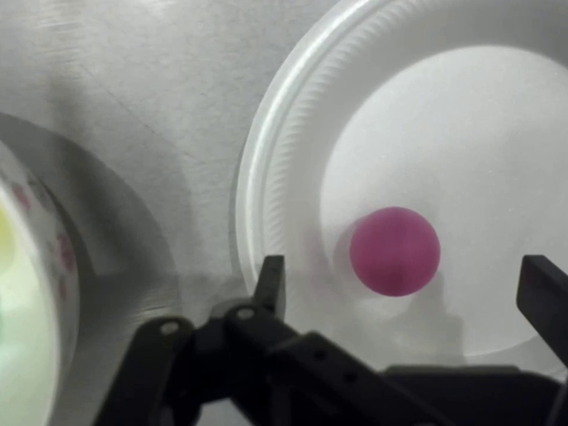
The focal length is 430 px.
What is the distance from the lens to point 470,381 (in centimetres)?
9.0

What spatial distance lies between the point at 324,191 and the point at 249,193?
0.04 metres

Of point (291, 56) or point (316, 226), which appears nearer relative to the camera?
point (291, 56)

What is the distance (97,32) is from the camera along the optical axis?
0.623ft

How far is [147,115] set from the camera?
0.651ft

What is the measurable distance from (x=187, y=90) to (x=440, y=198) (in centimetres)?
12.8

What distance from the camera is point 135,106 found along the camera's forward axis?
0.20 metres

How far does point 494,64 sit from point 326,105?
8.0 cm

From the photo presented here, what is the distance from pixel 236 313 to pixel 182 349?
18 mm

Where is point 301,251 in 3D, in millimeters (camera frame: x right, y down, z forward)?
(8, 18, 206)

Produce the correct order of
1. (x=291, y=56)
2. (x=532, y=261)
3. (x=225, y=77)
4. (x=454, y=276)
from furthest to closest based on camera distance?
(x=454, y=276) → (x=225, y=77) → (x=291, y=56) → (x=532, y=261)

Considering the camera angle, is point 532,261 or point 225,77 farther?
point 225,77

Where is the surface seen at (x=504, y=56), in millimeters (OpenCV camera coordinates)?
(98, -70, 187)

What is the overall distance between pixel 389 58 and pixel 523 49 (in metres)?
0.06

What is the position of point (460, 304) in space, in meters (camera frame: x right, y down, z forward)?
(0.093, 0.048, 0.221)

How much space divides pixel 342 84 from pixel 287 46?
31mm

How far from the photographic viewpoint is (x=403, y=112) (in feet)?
0.65

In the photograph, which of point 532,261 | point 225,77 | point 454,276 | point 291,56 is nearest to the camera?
point 532,261

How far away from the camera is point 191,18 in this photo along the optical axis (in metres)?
0.19

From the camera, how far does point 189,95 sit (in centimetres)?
19.7

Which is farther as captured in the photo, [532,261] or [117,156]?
[117,156]

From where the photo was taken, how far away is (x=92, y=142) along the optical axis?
20.1 cm

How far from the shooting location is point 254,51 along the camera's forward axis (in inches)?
7.57
